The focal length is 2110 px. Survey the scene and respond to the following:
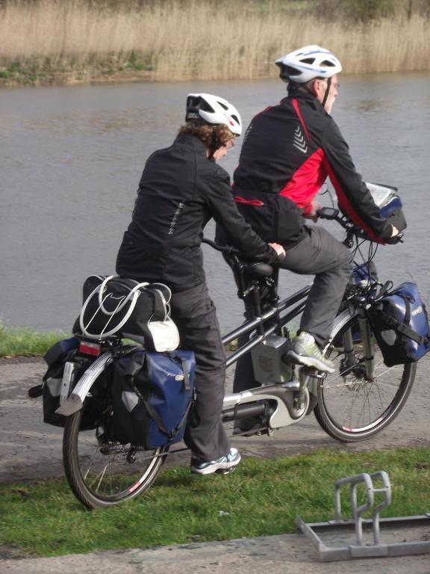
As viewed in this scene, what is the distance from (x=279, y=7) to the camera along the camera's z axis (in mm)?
54687

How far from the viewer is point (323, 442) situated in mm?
11000

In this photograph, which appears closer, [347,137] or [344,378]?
[344,378]

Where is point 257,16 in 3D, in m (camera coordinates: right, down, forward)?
(1.00, -6.26, 48.97)

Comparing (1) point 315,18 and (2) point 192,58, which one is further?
(1) point 315,18

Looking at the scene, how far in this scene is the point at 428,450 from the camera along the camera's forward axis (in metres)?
10.5

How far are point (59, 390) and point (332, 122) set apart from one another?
2097mm

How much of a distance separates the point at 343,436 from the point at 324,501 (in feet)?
6.76

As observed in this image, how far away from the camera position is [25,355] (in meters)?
13.7

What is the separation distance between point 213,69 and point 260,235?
1326 inches

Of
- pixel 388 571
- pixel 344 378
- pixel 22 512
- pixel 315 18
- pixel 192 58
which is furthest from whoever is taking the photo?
pixel 315 18

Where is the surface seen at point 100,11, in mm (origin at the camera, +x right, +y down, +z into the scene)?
(-2670, -6410, 49219)

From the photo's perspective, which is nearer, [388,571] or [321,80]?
[388,571]

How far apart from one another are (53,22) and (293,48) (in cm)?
535

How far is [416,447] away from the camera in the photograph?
10.7 m

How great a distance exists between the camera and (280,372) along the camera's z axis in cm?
1031

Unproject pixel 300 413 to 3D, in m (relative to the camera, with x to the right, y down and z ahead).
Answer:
(0.42, 0.62, 10.36)

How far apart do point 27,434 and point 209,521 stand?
103 inches

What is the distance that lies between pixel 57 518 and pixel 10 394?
141 inches

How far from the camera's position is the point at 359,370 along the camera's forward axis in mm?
11187

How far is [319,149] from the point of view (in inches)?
383

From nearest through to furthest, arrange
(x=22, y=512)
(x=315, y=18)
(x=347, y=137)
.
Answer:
(x=22, y=512) → (x=347, y=137) → (x=315, y=18)

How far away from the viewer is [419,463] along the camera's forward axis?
10117 millimetres
